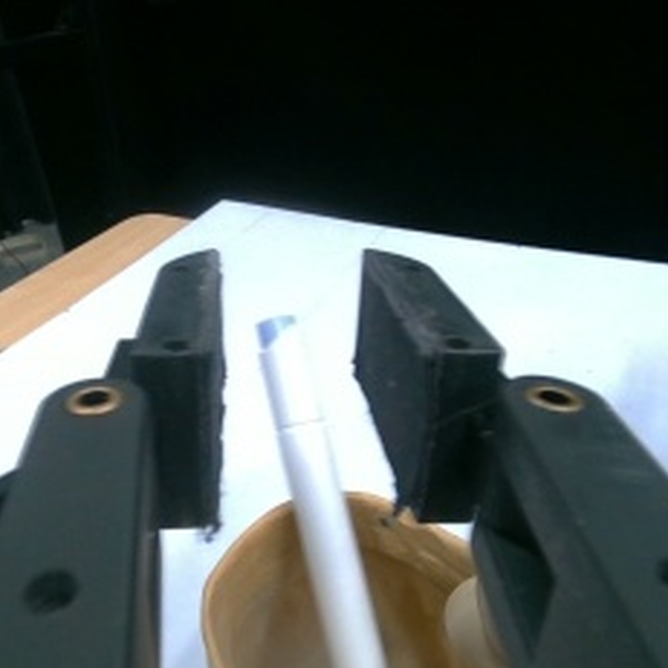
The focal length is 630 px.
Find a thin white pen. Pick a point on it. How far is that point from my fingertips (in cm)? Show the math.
Where the fingertips would meet: pixel (285, 320), depth ≈ 10.8 cm
Thin white pen: pixel (328, 536), depth ≈ 15.1 cm
Ahead = object depth - fingertip depth = 15.1 - 10.8 = 4.3 cm
Right of the fingertips ≈ 1.2 cm
Down from the fingertips ≈ 5.0 cm
Distance = √(ahead² + right² + down²) = √(4.3² + 1.2² + 5.0²) = 6.7 cm
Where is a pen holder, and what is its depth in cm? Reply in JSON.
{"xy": [267, 654], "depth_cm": 16.9}
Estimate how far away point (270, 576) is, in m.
0.162
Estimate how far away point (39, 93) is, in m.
1.233
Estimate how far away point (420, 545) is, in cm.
15.4
